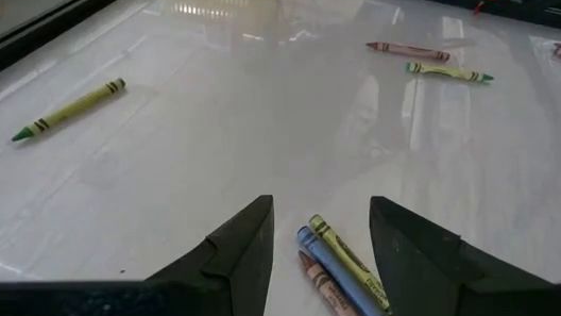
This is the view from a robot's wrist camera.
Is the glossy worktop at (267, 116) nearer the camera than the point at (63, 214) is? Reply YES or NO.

NO

